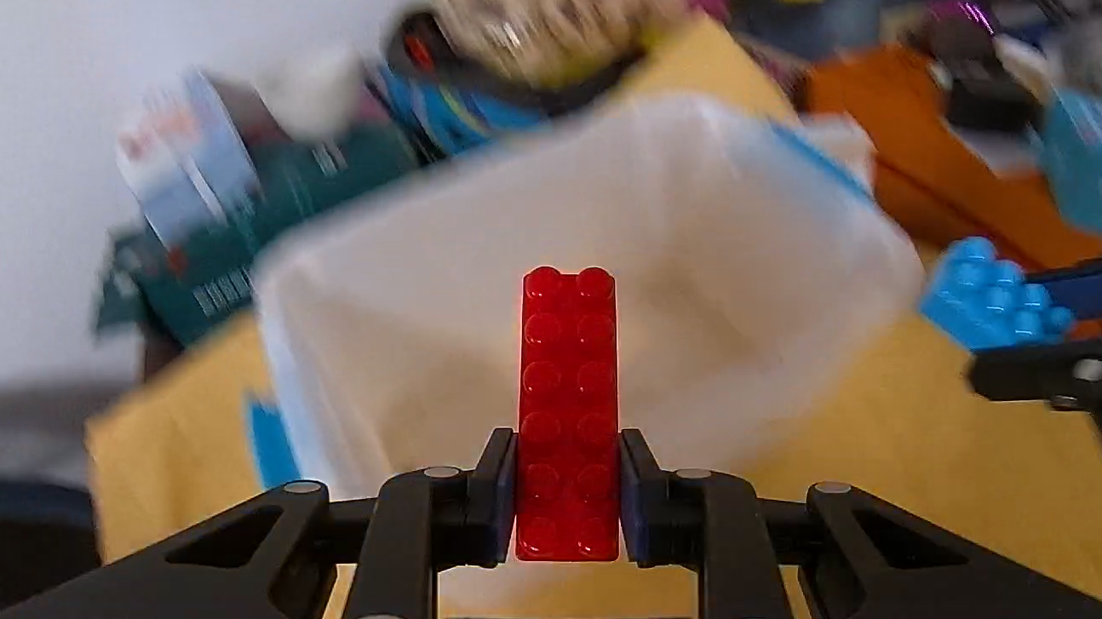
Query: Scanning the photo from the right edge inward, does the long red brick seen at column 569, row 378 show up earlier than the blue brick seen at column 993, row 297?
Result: no
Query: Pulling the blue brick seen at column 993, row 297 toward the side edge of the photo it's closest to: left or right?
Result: right
